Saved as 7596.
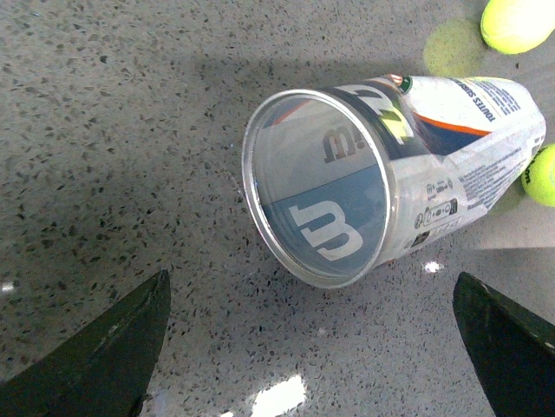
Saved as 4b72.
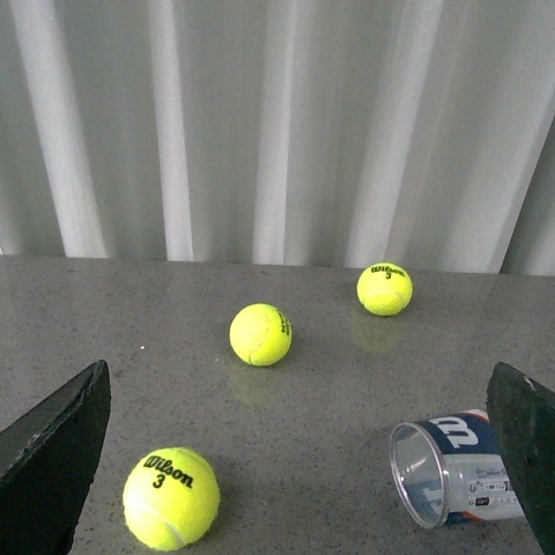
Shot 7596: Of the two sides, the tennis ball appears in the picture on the right.
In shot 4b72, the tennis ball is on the left.
